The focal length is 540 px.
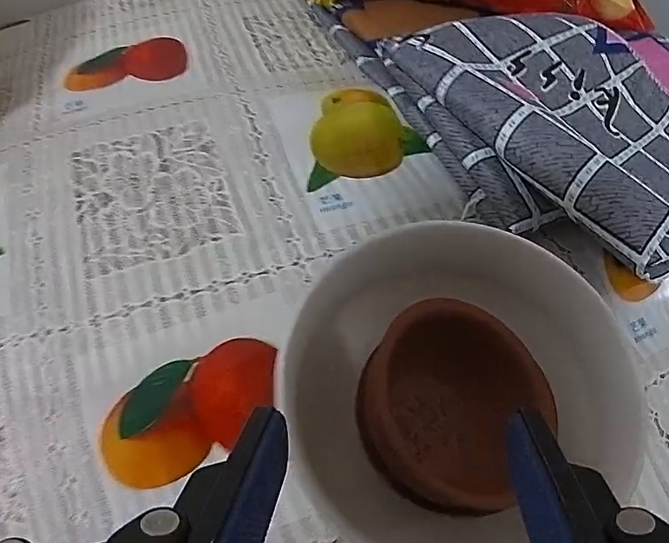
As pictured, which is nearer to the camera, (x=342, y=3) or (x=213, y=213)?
(x=213, y=213)

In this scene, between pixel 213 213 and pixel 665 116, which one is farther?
pixel 665 116

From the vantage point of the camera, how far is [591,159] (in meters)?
0.213

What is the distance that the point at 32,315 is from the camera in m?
0.210

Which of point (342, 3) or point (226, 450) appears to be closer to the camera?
point (226, 450)

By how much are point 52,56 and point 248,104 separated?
0.522ft

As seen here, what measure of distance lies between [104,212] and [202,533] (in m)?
0.202

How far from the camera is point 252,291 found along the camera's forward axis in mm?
229

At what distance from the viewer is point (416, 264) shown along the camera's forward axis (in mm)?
184

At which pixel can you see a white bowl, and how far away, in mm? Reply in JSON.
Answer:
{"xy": [588, 324], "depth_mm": 174}

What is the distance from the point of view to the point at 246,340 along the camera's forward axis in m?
0.213

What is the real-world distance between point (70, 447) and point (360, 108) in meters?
0.225

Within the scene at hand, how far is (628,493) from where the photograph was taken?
0.135 m

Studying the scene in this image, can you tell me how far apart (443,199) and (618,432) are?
152mm

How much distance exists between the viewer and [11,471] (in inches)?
6.82

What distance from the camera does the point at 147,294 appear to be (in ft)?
0.729

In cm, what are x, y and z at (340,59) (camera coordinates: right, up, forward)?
(0.2, 13.8, 32.8)

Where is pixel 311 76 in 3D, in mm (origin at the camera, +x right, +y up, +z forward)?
(-16, 119, 313)

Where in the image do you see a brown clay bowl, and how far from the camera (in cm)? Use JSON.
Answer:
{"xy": [449, 402], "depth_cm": 16.2}

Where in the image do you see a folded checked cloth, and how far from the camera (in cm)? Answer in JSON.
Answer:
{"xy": [597, 125], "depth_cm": 27.3}
